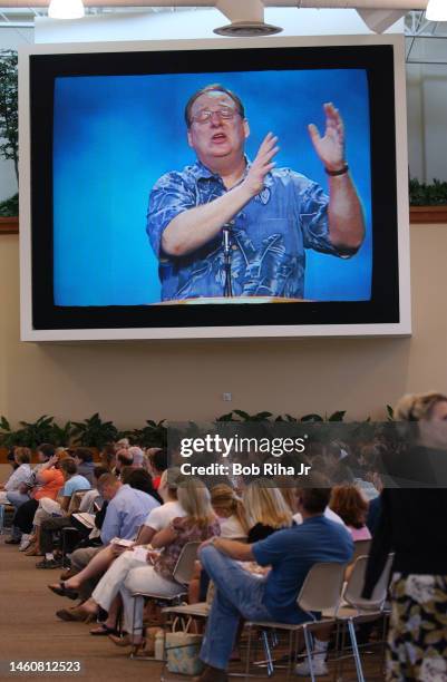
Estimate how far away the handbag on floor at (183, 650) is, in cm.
1145.8
